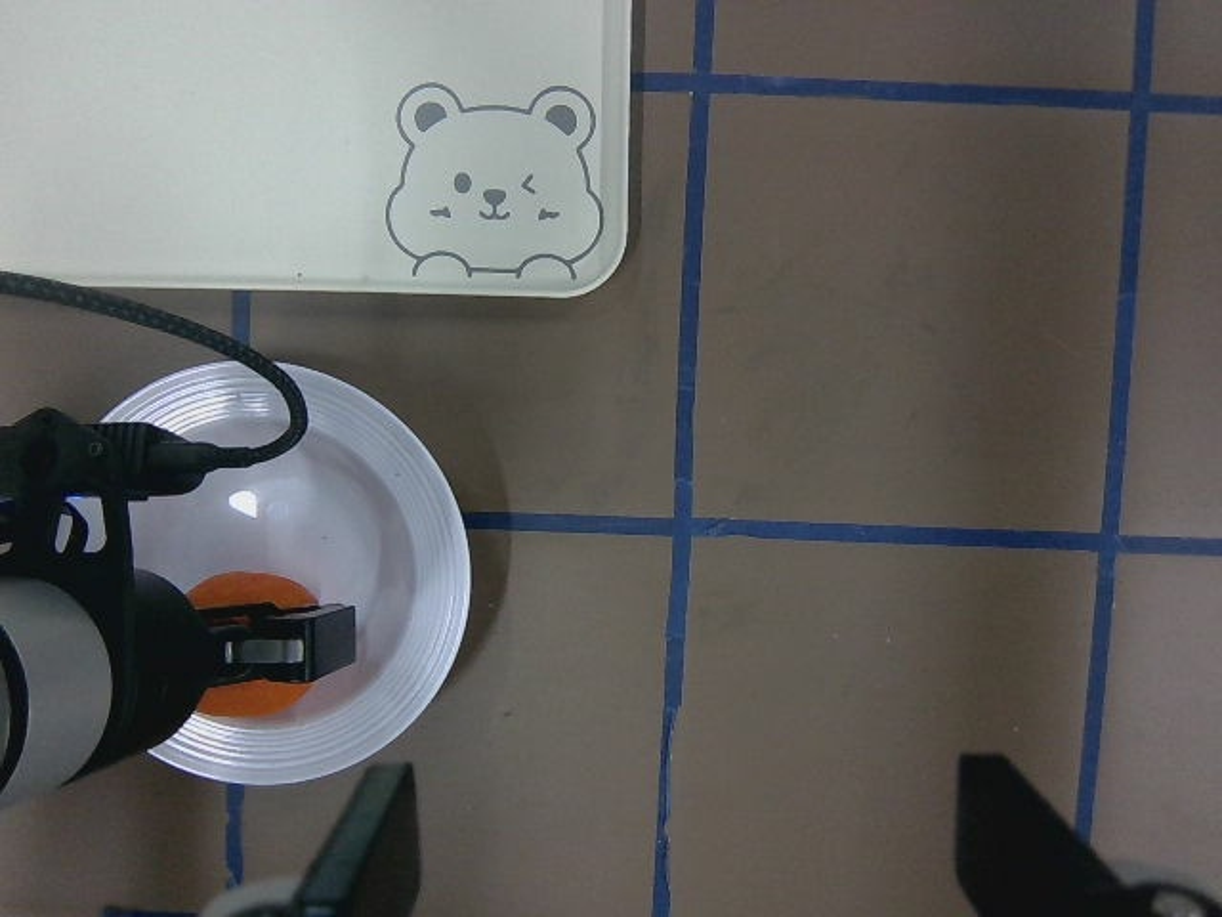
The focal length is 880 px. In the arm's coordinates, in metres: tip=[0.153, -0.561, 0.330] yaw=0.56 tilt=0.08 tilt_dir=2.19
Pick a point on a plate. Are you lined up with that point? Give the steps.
Plate: pixel (413, 556)
Going straight down, the gripper lands at: (642, 555)
Error right in the image ~ -0.122 m
Error up in the image ~ 0.005 m
Image right, in the arm's axes = (cos(yaw), sin(yaw)) = (cos(0.56), sin(0.56)) = (0.847, 0.531)
Image up, in the arm's axes = (-sin(yaw), cos(yaw)) = (-0.531, 0.847)
Move = error right * image right + error up * image up = -0.122 * (0.847, 0.531) + 0.005 * (-0.531, 0.847) = (-0.106, -0.061) m
Target = tip + move = (0.153, -0.561) + (-0.106, -0.061) = (0.047, -0.622) m
Distance to move = sqrt((-0.106)**2 + (-0.061)**2) = 0.122 m
Lined up (within 0.02 m)? 0.122 >= 0.02, so no
